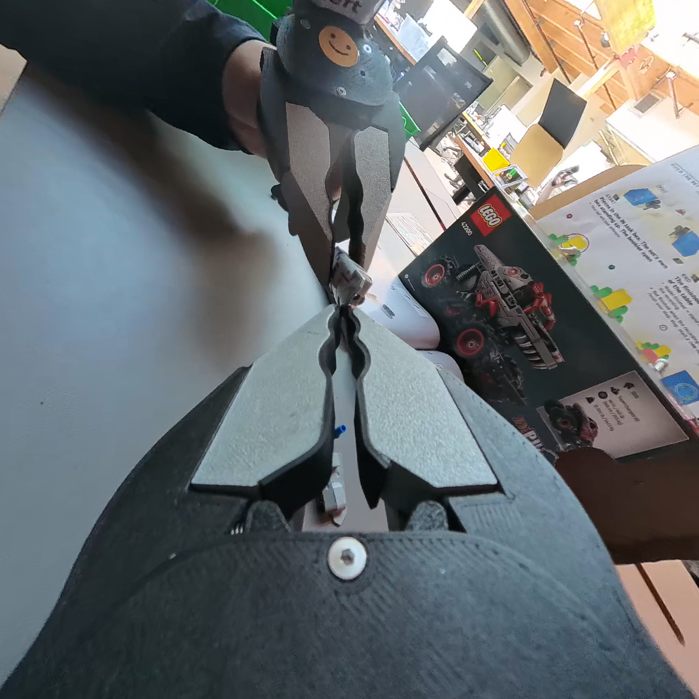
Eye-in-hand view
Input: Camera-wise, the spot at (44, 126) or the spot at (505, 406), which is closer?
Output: The spot at (44, 126)
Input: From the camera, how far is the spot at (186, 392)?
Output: 17.2 centimeters
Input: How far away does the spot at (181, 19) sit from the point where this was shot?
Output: 20.4 centimeters
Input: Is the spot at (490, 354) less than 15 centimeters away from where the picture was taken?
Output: No
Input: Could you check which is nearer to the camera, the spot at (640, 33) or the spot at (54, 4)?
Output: The spot at (54, 4)
